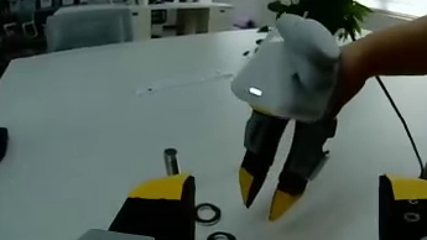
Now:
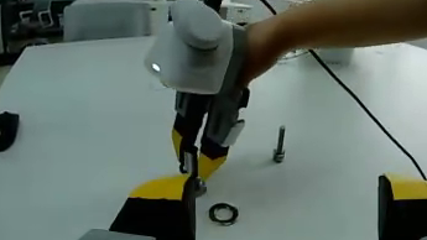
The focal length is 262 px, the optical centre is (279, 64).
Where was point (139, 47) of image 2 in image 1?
[125, 54]
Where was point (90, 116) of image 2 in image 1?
[76, 126]
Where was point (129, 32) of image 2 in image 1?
[112, 39]
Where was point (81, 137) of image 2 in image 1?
[67, 147]
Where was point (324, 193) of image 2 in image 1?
[306, 189]
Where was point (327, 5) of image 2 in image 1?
moved
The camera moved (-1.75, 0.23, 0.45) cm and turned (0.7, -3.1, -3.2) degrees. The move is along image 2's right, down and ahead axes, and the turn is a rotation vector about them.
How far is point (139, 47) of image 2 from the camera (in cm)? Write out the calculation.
In image 1: (125, 54)
Lens distortion: too large to triangulate
Estimated depth ≈ 89.7 cm
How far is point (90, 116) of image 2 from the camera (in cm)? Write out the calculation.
In image 1: (76, 126)
Lens distortion: too large to triangulate
Estimated depth ≈ 39.9 cm
